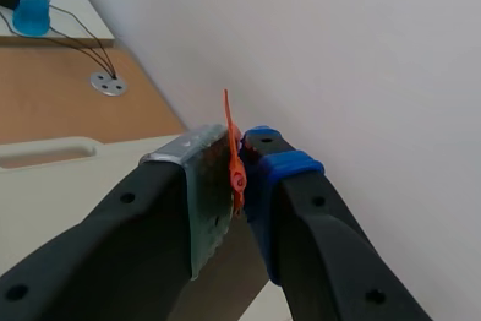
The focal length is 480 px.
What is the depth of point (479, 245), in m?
0.635
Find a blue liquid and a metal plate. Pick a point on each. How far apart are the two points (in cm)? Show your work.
Blue liquid: at (29, 16), depth ≈ 95.3 cm
Metal plate: at (109, 86), depth ≈ 98.9 cm
Gap across the image ≈ 20.3 cm
Depth gap = 98.9 - 95.3 = 3.6 cm
Total distance = √(gap across the image² + depth gap²) = √(20.3² + 3.6²) = 20.6 cm
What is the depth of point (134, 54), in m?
1.088
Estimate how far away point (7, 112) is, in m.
0.827
